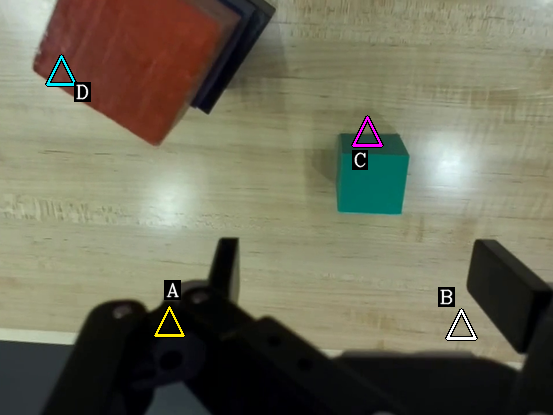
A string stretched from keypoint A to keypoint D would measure 9.3 cm.
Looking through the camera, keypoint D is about 14.2 cm away.
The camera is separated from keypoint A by 11.0 cm.
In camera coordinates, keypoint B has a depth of 40.2 cm.
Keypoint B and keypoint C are 21.7 cm apart.
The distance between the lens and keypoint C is 32.0 cm.
